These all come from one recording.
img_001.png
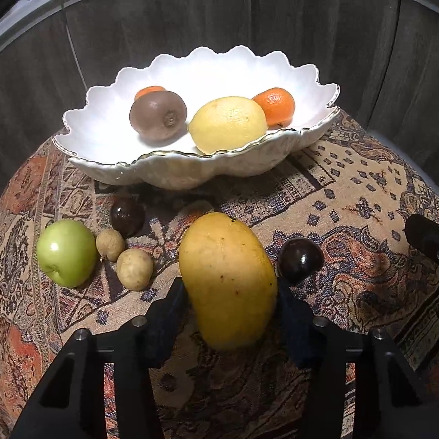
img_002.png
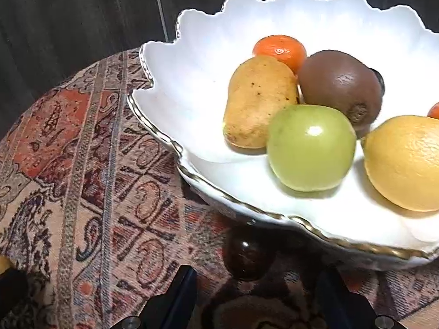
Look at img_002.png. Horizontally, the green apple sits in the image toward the right.
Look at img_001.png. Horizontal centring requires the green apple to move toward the right.
